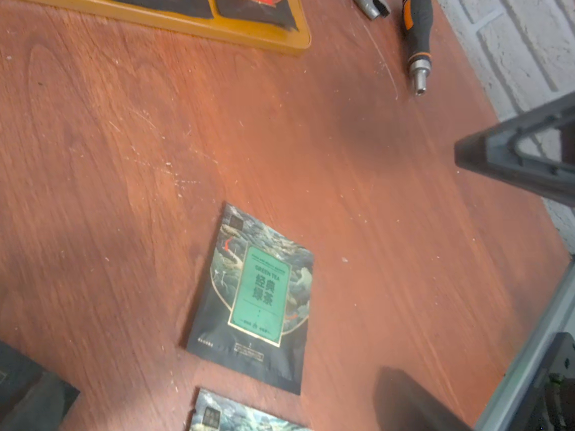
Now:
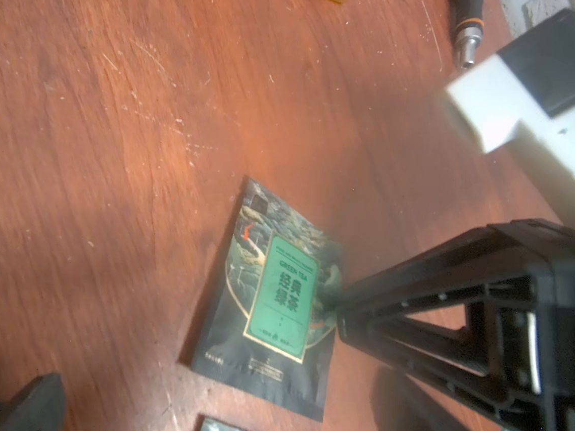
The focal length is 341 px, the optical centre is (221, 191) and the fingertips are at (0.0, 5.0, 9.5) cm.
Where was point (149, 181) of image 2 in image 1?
[148, 210]
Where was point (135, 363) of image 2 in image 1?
[144, 346]
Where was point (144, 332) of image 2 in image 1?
[150, 323]
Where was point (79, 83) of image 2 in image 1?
[93, 144]
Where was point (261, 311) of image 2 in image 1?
[242, 305]
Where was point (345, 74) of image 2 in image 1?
[306, 112]
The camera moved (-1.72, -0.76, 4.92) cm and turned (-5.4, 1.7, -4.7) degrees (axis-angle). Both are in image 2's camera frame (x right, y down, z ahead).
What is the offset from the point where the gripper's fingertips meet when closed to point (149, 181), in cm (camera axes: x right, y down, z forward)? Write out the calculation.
In image 1: (148, 210)
Lens distortion: small
Corrected for the turn = (148, 210) rotated by (5.4, -1.7, 4.7) degrees = (137, 171)
Disparity in x = 137 - 149 = -12 px
Pixels from centre = 137 - 221 = -84 px
Depth = (focal length · move right - pixels from centre · move ahead) / disparity = (341 · (-1.72) - (-84) · 4.92) / (-12) = (-586.52 - (-413.28)) / (-12) = -173.24 / (-12) = 14.4 cm
Right of the camera = (x - centre x) · depth / focal length = (149 - 221) · 14.4 / 341 = -3.0 cm
Down from the camera = (y - centre y) · depth / focal length = (181 - 191) · 14.4 / 341 = -0.4 cm
Offset = (right, down, depth) - fingertips = (-3.0, -0.4, 14.4) - (0.0, 5.0, 9.5) = (-3.0, -5.4, 4.9) cm
Would closing now pinch that exact spot? no
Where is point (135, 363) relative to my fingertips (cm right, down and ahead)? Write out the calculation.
In image 1: (144, 346)
Lens distortion: small
Corrected for the turn = (144, 346) rotated by (5.4, -1.7, 4.7) degrees = (125, 303)
Disparity in y = 303 - 363 = -60 px
Pixels from centre = 303 - 191 = 112 px
Depth = (focal length · move down - pixels from centre · move ahead) / disparity = (341 · (-0.76) - 112 · 4.92) / (-60) = (-259.16 - 551.04) / (-60) = -810.2 / (-60) = 13.5 cm
Right of the camera ≈ -3.4 cm
Down from the camera ≈ 6.4 cm
Offset = (right, down, depth) - fingertips = (-3.4, 6.4, 13.5) - (0.0, 5.0, 9.5) = (-3.4, 1.4, 4.0) cm
Would closing now pinch that exact spot? no
